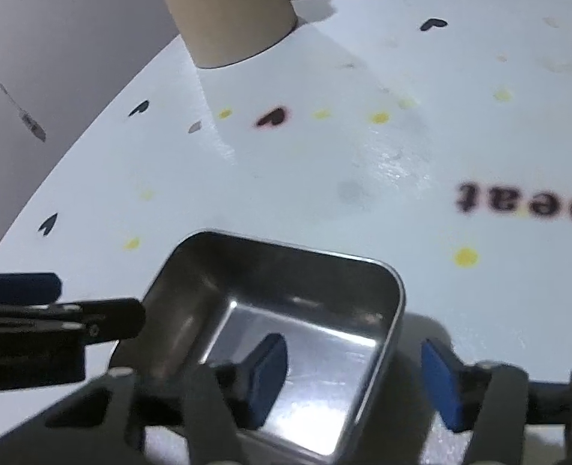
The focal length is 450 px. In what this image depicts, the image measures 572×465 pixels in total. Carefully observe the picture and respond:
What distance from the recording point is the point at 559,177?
0.930ft

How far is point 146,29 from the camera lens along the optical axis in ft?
3.458

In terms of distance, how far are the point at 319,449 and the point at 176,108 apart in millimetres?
473

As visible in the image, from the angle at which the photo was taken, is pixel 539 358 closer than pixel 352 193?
Yes

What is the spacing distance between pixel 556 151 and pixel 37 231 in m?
0.582

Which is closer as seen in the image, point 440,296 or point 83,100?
point 440,296

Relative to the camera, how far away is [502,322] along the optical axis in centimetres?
24.0

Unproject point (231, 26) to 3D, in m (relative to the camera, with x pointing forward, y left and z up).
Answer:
(0.514, 0.074, 0.254)

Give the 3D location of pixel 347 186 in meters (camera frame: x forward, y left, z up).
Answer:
(0.356, -0.049, 0.037)

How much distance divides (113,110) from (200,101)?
0.197 m

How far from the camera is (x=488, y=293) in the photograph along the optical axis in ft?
0.835

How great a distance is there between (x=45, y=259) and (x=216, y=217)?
0.791 feet

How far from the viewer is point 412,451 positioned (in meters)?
0.198

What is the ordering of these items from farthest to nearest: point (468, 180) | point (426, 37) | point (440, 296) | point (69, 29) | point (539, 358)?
point (69, 29) > point (426, 37) > point (468, 180) > point (440, 296) > point (539, 358)

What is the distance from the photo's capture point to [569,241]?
0.251m

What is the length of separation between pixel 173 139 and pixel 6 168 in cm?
68.6

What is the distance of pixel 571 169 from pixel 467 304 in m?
0.140

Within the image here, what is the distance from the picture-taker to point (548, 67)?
360mm

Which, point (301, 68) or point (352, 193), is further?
point (301, 68)

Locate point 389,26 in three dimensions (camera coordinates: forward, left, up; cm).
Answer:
(50.5, -12.1, 25.7)

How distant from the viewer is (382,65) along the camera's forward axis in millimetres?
451

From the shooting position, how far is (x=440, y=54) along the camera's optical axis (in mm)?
429

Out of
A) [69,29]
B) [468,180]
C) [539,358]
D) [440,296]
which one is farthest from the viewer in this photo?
[69,29]
